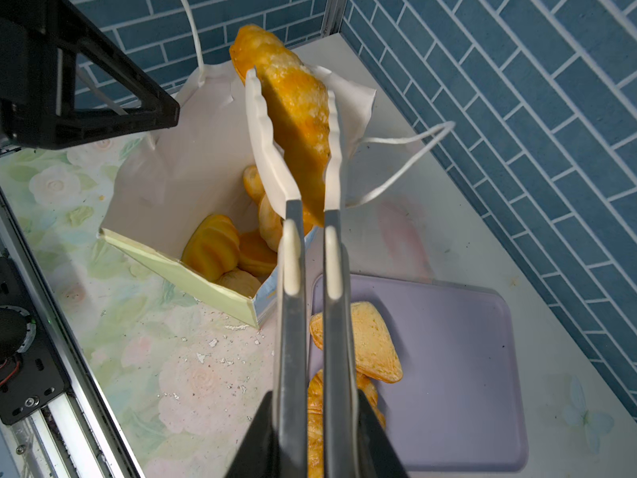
In this photo, of pixel <96, 418> and pixel <365, 109>, the one closer to the camera is pixel <365, 109>.
In this photo, of pixel <235, 341> and pixel <594, 369>, the one closer to the camera is pixel <235, 341>.
In this photo, of pixel <243, 50> and pixel <550, 155>, the one closer to the camera is pixel <243, 50>.
A string stretched from pixel <550, 155> to pixel <235, 341> would measure 0.575 m.
The depth of pixel <377, 372> is 0.386 m.
